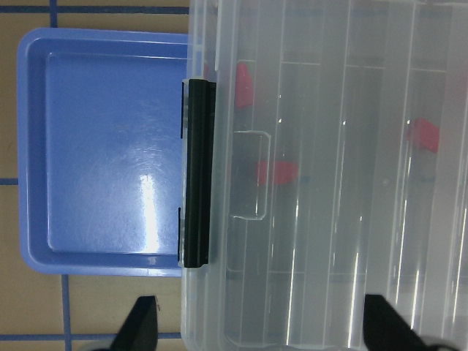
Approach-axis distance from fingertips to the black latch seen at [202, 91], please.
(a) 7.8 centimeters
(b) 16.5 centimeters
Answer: b
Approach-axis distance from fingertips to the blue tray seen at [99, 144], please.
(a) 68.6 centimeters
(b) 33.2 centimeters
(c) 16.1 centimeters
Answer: b
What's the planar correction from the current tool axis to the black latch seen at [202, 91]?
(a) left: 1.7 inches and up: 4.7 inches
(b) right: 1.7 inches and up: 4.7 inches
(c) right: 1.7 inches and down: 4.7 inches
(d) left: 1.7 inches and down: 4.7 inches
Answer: a
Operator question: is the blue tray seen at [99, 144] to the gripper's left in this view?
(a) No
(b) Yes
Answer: b
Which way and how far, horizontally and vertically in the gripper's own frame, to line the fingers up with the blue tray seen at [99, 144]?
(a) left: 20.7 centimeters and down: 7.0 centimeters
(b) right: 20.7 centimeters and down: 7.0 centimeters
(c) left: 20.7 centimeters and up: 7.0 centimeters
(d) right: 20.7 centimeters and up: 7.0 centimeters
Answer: c
